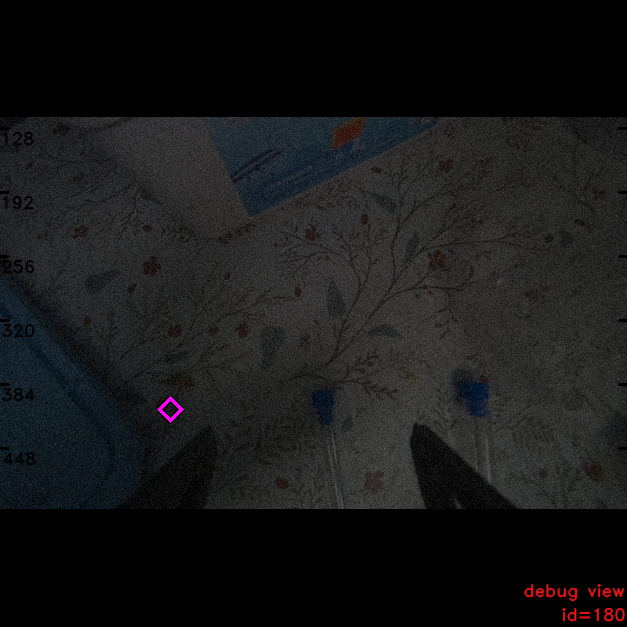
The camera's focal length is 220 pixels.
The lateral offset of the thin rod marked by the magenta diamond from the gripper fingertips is 4.1 inches left.
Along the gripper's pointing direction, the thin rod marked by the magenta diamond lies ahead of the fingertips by 2.2 inches.
